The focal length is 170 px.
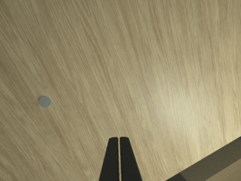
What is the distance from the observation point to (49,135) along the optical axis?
0.369m

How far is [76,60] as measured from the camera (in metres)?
0.343

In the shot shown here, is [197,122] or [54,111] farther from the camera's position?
[197,122]

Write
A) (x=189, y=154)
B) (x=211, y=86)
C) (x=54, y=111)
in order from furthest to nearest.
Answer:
(x=189, y=154), (x=211, y=86), (x=54, y=111)

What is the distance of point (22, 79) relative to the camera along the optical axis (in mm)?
322

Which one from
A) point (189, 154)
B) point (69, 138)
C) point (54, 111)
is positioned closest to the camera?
point (54, 111)

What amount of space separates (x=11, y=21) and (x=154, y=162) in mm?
478

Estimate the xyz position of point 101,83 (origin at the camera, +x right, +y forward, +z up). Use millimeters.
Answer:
(-42, 372, 16)

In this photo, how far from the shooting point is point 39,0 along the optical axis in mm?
296

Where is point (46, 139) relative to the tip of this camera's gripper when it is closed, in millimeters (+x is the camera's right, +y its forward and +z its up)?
(-163, 245, -71)

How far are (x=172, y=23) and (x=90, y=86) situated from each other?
0.235 metres

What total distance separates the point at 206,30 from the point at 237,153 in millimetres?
1185

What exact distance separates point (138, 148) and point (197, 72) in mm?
258

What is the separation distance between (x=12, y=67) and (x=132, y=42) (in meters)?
0.241

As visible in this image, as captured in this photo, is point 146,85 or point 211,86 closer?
point 146,85

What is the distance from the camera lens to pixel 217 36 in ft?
1.416

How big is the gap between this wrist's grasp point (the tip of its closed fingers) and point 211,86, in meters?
0.437

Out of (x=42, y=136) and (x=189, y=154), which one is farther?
(x=189, y=154)

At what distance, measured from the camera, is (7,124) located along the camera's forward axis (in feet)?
1.105

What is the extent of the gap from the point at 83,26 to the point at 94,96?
14.8 centimetres

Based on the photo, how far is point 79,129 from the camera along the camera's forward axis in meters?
0.388

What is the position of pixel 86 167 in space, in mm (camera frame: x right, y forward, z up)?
(-85, 422, -194)

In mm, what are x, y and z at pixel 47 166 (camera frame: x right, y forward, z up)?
(-168, 389, -175)

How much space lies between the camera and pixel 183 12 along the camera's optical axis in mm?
385

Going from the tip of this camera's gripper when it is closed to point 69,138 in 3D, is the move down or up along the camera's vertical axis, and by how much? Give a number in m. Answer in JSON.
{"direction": "down", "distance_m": 0.073}

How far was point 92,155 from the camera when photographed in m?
0.418

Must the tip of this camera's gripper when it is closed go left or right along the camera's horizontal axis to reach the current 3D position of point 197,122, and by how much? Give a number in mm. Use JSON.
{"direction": "right", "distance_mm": 230}
